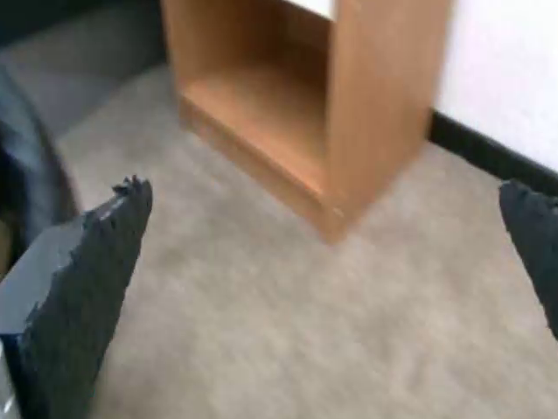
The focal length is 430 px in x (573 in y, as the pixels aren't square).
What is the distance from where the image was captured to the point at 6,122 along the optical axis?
236mm

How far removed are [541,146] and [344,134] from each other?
372mm

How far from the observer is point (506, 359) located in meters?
0.56

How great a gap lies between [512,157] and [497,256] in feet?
0.55

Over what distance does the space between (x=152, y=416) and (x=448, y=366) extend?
0.38 meters

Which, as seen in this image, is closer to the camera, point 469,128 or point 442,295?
point 442,295

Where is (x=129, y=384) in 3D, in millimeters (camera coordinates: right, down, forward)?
(-189, 166, 551)

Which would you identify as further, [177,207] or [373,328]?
[177,207]

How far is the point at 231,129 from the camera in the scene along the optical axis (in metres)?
0.78

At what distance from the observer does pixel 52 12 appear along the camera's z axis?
2.426ft

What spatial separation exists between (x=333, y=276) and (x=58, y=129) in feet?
2.01

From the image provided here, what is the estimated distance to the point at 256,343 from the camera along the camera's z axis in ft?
1.92

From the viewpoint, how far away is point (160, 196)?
2.530 feet

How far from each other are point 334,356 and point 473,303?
219mm

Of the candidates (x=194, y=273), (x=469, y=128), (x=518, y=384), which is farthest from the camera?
(x=469, y=128)

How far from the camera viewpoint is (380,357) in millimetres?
568

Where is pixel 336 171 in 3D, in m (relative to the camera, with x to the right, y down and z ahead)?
(0.085, -0.042, 0.633)

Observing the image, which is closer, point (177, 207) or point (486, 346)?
point (486, 346)

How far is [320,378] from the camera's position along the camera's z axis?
1.805 feet

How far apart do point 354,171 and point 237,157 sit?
0.816 ft

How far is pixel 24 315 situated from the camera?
0.247 feet

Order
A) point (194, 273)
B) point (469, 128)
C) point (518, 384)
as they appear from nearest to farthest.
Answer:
1. point (518, 384)
2. point (194, 273)
3. point (469, 128)

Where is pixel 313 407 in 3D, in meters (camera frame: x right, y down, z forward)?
(0.043, 0.182, 0.527)
